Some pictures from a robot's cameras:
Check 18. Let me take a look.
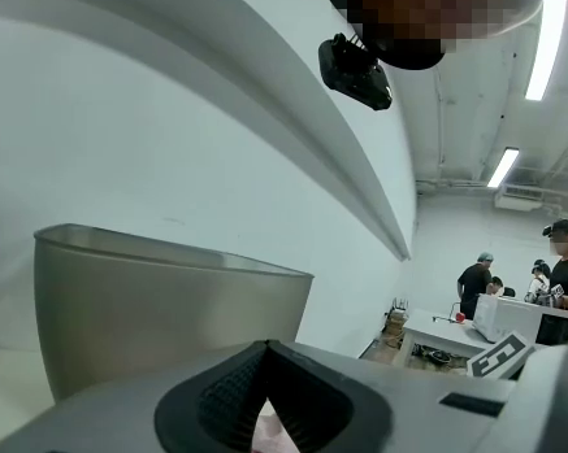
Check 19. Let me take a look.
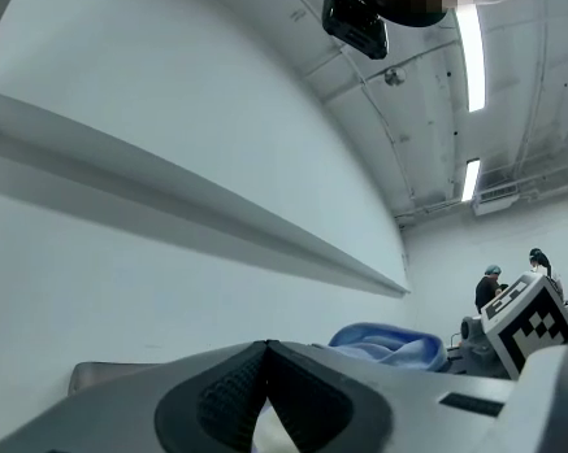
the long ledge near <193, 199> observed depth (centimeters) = 56.7
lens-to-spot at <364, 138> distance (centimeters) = 227.3
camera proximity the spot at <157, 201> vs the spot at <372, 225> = spot at <157, 201>
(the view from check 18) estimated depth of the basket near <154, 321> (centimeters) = 11.8
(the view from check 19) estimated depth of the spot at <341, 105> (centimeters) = 189.0
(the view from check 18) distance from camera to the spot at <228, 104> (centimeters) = 43.6
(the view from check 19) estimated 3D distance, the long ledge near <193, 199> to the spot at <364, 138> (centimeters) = 234.8
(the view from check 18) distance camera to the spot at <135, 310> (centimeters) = 10.8
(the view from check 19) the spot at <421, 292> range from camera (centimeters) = 361.5
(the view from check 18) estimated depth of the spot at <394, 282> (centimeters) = 303.4
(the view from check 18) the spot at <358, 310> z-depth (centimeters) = 146.6
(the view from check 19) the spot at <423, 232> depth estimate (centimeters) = 397.9
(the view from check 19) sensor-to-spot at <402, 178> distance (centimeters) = 289.1
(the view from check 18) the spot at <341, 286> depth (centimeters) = 108.4
